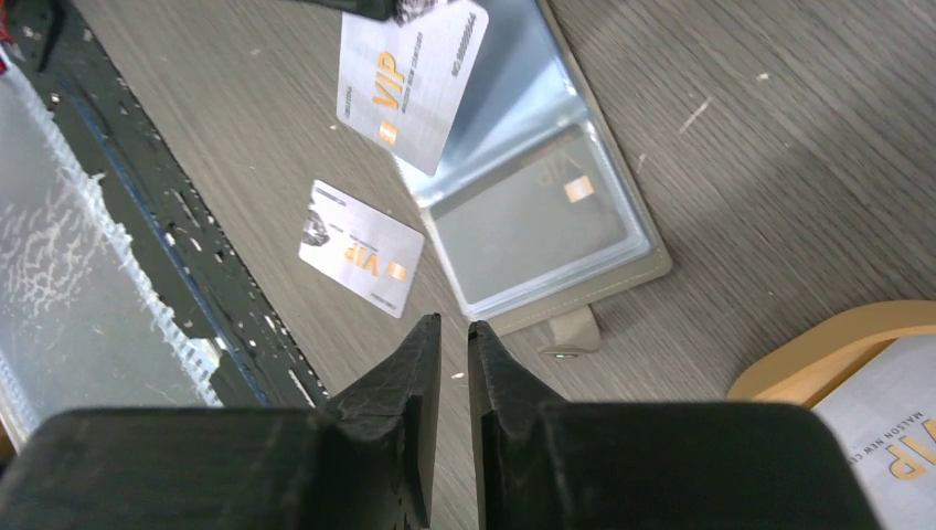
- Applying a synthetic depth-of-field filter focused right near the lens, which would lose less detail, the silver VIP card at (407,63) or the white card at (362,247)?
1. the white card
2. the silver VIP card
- 2. the silver VIP card
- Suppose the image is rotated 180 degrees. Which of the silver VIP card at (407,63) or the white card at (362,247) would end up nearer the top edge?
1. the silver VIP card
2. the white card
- 2. the white card
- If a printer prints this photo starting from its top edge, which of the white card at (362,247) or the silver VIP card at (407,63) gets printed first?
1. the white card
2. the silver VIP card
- 2. the silver VIP card
